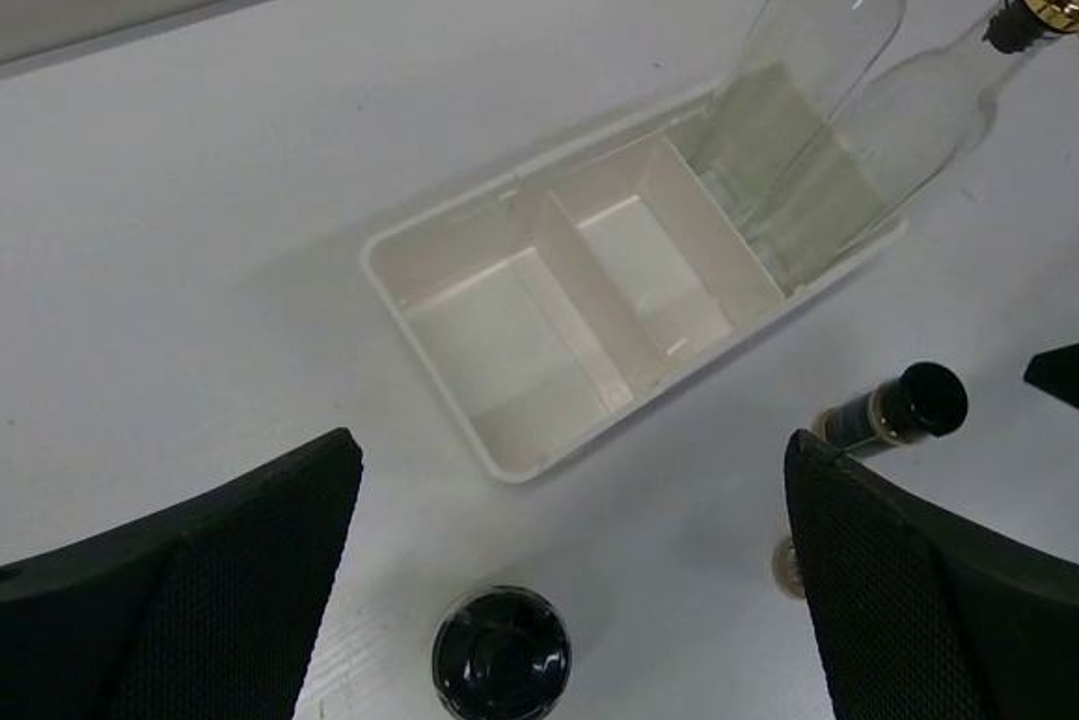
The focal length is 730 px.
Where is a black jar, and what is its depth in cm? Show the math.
Location: (500, 657)
Opposite edges: (431, 660), (571, 660)
Span in the image = 571 - 431 = 140 px
Physical span ≈ 5.6 cm
Distance = focal length · physical span / span in the image = 730 · 5.6 / 140 = 29.2 cm
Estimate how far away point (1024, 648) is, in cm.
6.3
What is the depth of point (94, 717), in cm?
7.2
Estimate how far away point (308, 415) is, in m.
0.418
